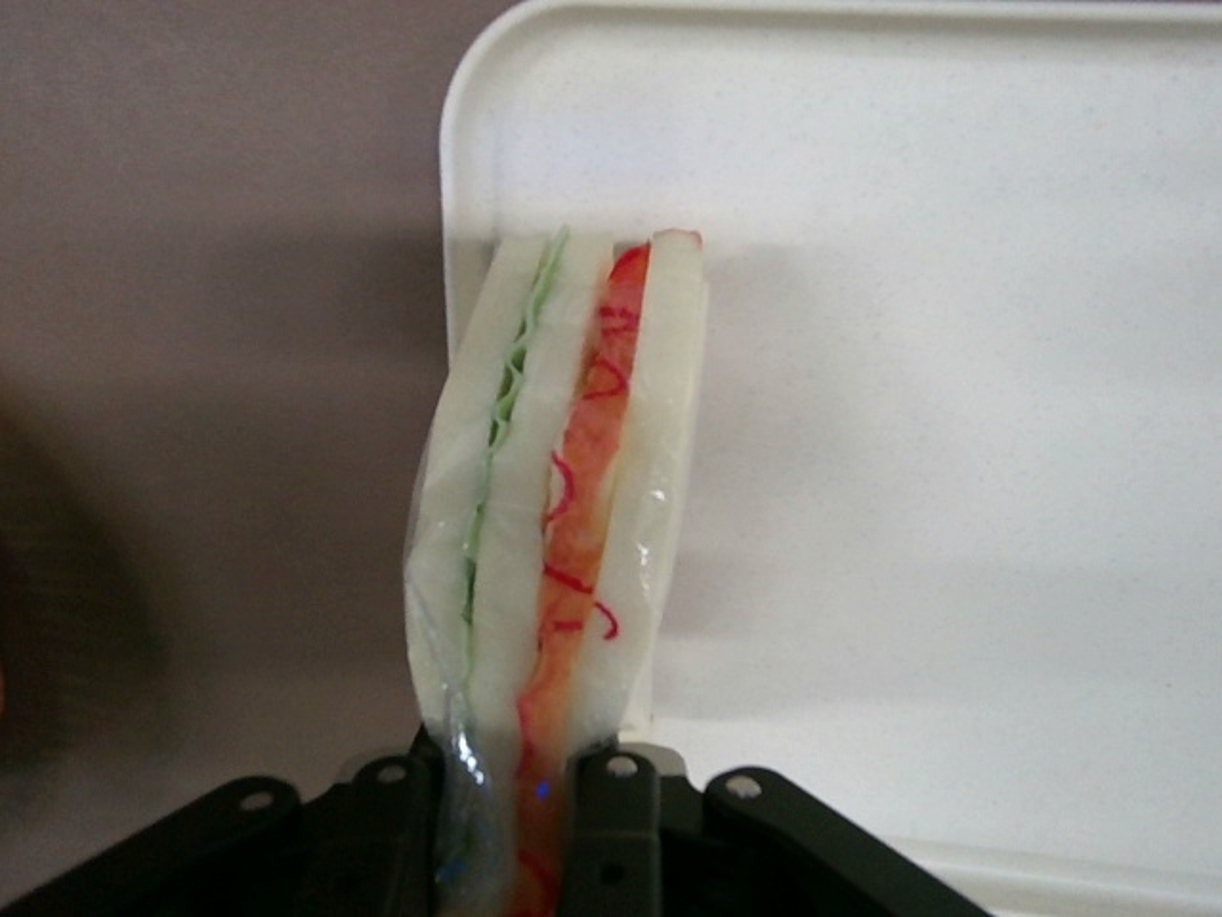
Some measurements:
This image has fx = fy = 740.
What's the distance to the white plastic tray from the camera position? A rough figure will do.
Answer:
Depth: 217 millimeters.
